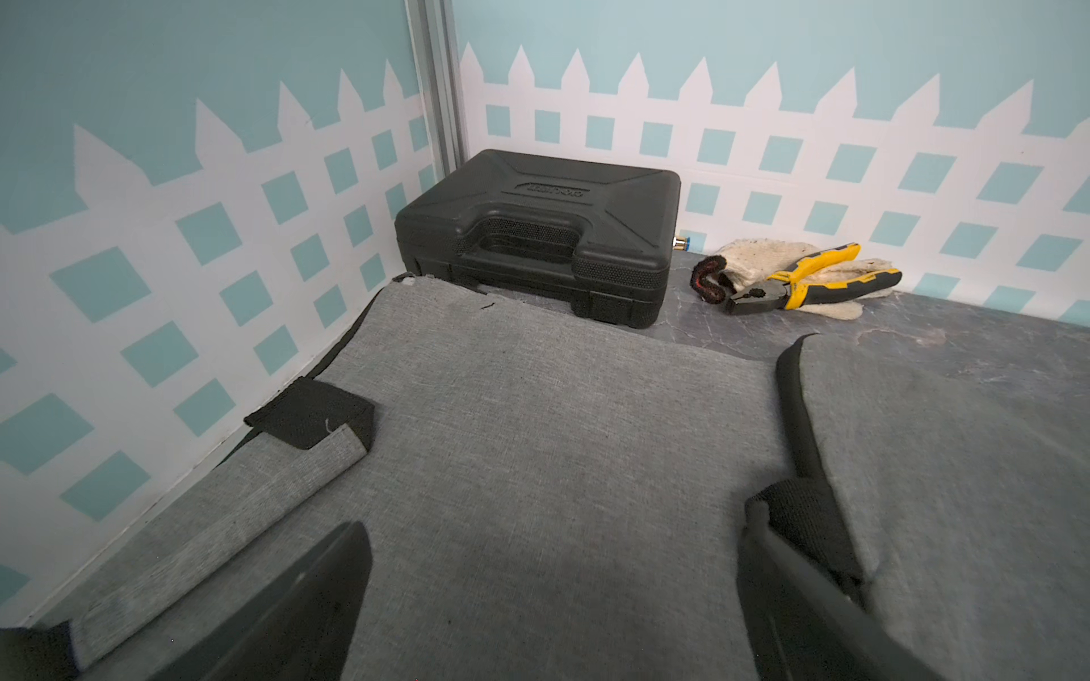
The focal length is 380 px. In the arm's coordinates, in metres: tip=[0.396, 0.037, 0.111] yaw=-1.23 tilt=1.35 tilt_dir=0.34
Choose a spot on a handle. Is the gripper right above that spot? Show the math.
Handle: at (834, 291)
Where the gripper would land: (544, 643)
Offset right in the picture: about 0.251 m
Offset up in the picture: about 0.234 m
Picture right, in the arm's axes = (cos(yaw), sin(yaw)) = (cos(-1.23), sin(-1.23)) = (0.334, -0.942)
Picture up, in the arm's axes = (-sin(yaw), cos(yaw)) = (0.942, 0.334)
Move = offset right * picture right + offset up * picture up = 0.251 * (0.334, -0.942) + 0.234 * (0.942, 0.334) = (0.304, -0.158) m
Goal = tip + move = (0.396, 0.037) + (0.304, -0.158) = (0.700, -0.121) m
Length of the move = sqrt(0.304^2 + (-0.158)^2) = 0.343 m
Lined up (within 0.02 m)? 0.343 >= 0.02, so no
